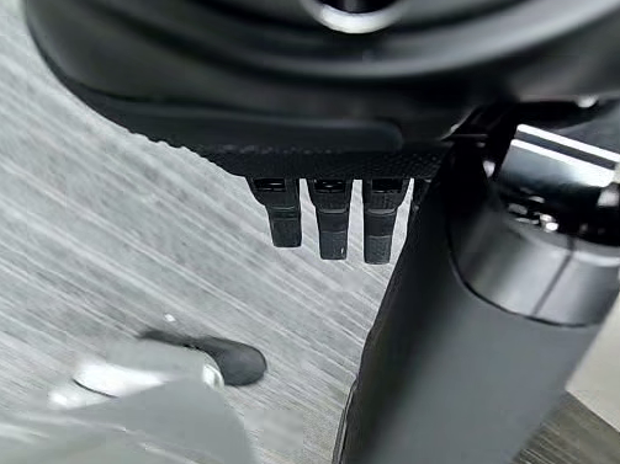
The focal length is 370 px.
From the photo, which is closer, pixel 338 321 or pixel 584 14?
pixel 584 14

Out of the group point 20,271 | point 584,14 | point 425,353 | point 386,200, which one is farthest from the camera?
point 20,271

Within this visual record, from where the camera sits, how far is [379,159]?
81 millimetres

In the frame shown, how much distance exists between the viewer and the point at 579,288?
54 mm

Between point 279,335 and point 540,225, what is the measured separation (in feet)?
1.93

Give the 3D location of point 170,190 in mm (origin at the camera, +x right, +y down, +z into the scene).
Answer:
(-202, -61, 587)

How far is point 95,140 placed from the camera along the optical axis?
1.870 feet

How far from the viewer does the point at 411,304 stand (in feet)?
0.24

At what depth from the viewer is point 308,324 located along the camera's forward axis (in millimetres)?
625

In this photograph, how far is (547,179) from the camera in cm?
5.7

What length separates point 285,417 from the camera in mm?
615

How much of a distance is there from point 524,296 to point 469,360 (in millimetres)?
17

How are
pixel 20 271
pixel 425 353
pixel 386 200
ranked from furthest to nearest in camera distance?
pixel 20 271
pixel 386 200
pixel 425 353

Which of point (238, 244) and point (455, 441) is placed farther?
point (238, 244)

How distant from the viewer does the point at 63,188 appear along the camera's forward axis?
56.4 cm

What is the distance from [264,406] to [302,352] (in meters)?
0.10

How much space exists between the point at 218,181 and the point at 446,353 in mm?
566

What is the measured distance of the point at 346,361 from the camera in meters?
0.64

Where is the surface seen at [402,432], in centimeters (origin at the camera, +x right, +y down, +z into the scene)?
(2.0, 4.4, 7.8)

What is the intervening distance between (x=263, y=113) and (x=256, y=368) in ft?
1.97

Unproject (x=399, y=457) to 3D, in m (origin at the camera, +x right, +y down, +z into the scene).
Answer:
(0.020, 0.052, 0.081)

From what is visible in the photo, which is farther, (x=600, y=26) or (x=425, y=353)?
(x=425, y=353)

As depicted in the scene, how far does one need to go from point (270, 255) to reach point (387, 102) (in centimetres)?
56.6
